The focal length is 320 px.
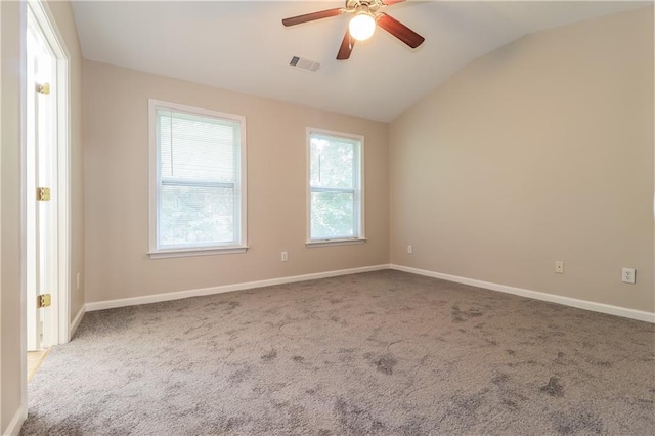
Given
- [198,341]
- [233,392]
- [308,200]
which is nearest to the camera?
[233,392]

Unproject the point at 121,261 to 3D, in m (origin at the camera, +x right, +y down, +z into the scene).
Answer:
(-1.98, 0.42, 3.05)

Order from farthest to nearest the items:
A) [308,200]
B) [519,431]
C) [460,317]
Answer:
[308,200] > [460,317] > [519,431]

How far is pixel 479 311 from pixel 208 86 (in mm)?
3584

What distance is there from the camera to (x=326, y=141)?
174 inches

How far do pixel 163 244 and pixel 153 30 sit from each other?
6.46ft

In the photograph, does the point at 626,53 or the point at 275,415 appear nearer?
the point at 275,415

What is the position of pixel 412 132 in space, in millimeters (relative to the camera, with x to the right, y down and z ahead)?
(1249, -1249, 4641)

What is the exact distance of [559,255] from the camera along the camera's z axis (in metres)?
3.20

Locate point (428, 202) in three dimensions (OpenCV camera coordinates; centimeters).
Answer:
(141, -22, 444)

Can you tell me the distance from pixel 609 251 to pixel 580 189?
61cm

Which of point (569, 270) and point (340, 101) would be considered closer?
point (569, 270)

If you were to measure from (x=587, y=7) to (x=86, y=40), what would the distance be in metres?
4.40

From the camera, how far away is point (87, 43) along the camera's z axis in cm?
275

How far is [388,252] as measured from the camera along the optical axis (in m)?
5.06

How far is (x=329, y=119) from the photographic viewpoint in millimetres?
4375

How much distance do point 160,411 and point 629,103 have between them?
4079 millimetres

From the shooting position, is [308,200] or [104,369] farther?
[308,200]

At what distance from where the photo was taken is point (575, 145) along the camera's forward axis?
3.06 m

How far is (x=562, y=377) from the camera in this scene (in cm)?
175

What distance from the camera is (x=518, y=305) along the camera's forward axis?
3100 millimetres

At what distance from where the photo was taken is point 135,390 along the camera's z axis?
1.62 metres

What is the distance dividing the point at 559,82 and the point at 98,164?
14.8 feet
